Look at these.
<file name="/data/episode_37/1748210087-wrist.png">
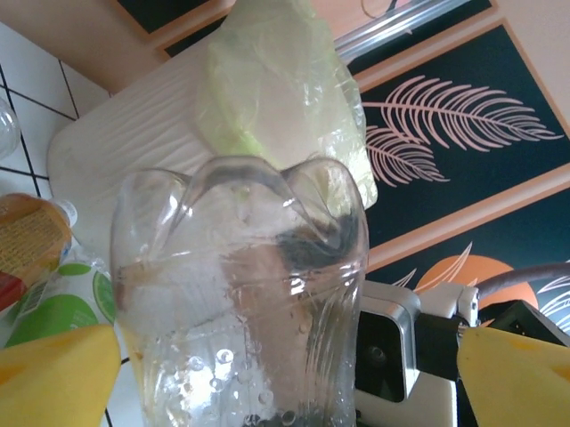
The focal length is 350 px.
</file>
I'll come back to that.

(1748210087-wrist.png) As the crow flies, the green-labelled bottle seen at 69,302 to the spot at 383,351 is 8.8 in.
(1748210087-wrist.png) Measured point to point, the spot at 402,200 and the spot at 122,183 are 21.9 in apart.
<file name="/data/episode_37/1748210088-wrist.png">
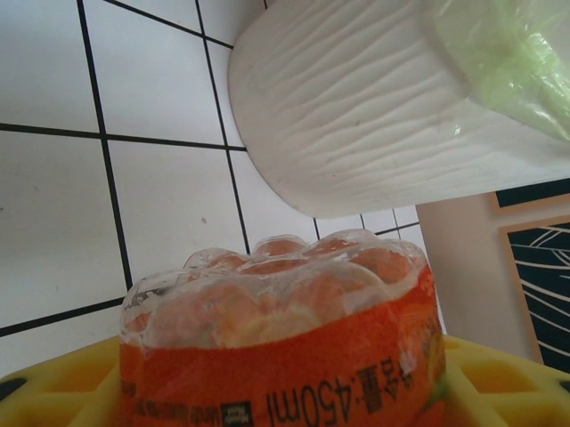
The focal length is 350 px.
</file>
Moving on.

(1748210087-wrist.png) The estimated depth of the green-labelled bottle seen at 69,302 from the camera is 9.9 in.
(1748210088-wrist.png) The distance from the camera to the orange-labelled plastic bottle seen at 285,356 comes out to 2.2 in.
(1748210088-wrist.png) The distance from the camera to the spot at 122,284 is 8.0 in.
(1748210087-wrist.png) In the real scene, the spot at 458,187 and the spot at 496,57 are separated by 10.8 in, point to point.
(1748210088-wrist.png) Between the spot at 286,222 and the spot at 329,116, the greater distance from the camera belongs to the spot at 286,222.
